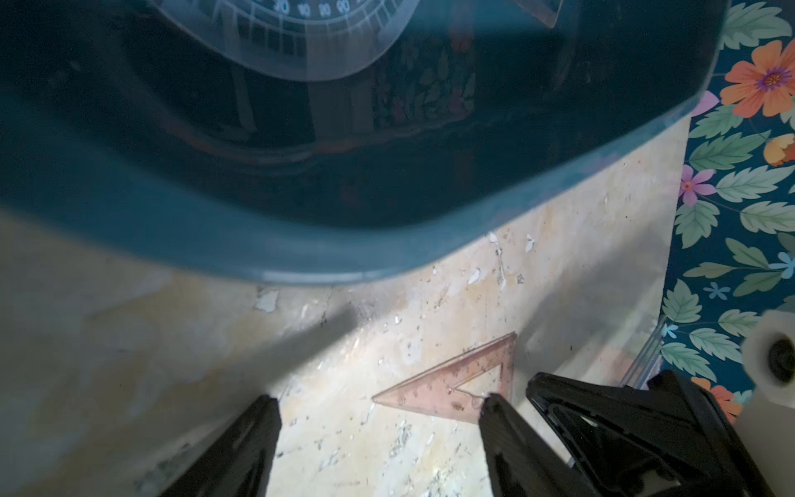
### The gripper must shift which way to line up with the half-round protractor seen at 309,56, left or right?
Left.

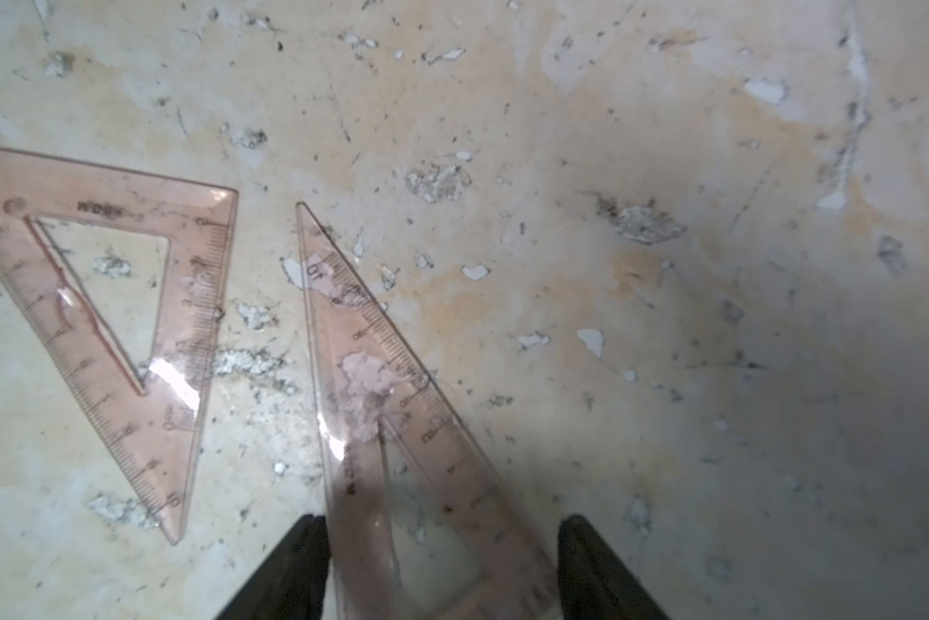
### The gripper must shift which way to line up with the narrow triangle seen at 374,398, left or right?
Left.

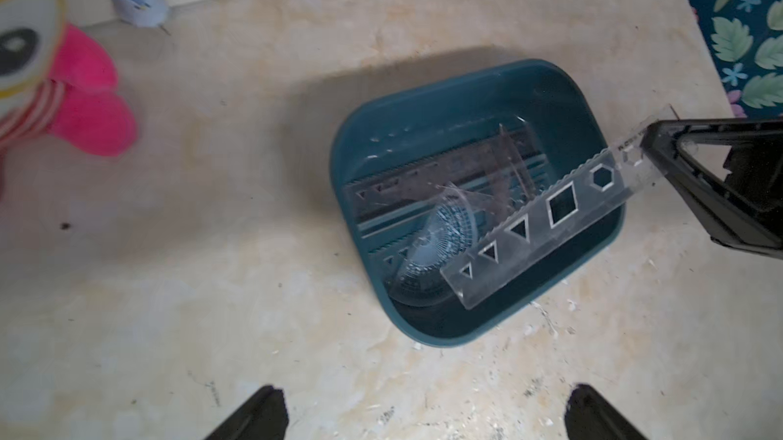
### The gripper must shift which way to line up with the box seen at 451,96, left or right?
Right.

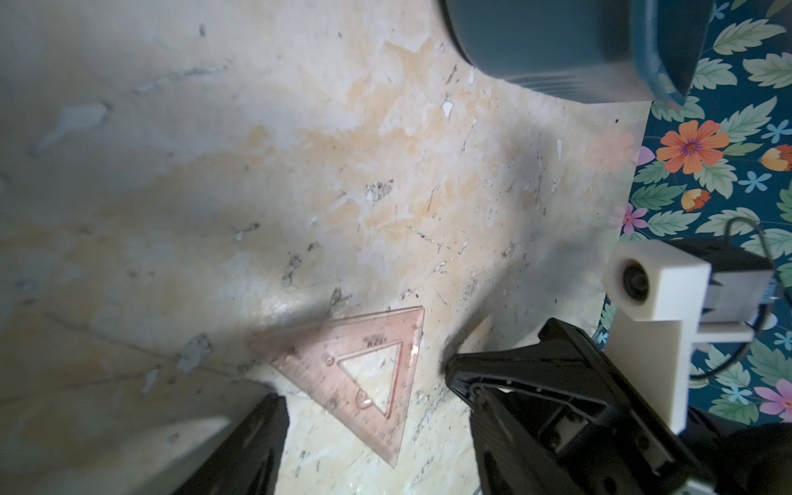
### The gripper must shift which way to line up with the pinkish triangle ruler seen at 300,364, left or right?
Left.

